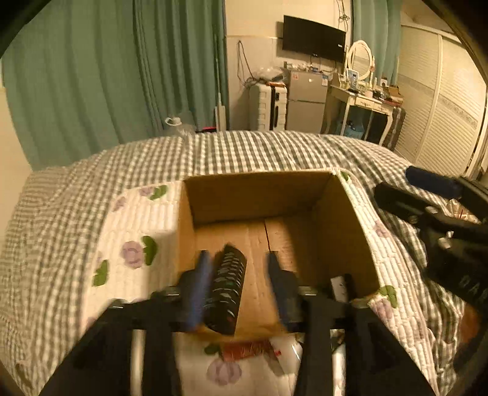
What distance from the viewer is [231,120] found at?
6.607ft

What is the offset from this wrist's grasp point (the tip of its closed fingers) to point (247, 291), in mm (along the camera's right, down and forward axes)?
(16, 87, 125)

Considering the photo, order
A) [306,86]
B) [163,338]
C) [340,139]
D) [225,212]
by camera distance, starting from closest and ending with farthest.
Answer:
[163,338] < [225,212] < [340,139] < [306,86]

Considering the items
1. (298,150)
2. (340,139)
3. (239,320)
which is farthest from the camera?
(340,139)

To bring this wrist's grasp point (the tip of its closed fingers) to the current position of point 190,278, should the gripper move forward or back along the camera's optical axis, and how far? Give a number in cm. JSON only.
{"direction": "back", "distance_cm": 3.8}

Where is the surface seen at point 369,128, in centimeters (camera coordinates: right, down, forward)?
(177.2, -106.8, 188.9)

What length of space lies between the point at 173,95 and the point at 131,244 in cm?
205.4

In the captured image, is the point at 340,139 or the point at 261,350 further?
the point at 340,139

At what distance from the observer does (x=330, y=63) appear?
144.8 centimetres

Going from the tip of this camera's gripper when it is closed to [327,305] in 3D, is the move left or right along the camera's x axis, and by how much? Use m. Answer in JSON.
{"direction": "right", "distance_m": 0.042}

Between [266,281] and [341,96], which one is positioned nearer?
[266,281]

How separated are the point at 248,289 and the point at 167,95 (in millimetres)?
2166

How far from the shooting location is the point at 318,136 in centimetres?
52.4

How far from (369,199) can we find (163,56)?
2.17 meters

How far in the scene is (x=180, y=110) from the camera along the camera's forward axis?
6.101 feet

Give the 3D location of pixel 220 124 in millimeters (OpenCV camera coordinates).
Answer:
(-187, -976, 2037)

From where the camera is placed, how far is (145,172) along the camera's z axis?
1.295 ft

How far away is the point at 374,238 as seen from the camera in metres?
0.28

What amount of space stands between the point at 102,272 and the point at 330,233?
363 mm

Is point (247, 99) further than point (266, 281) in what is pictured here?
Yes

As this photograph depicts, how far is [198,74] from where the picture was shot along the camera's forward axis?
1618 millimetres

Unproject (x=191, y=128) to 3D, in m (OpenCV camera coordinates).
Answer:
(-0.385, -0.690, 1.473)

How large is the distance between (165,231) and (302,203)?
23.9cm

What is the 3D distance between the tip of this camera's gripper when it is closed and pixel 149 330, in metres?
0.08

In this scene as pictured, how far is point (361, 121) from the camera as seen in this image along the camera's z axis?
183.1 cm

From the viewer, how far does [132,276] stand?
24.5 cm

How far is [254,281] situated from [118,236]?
24.0cm
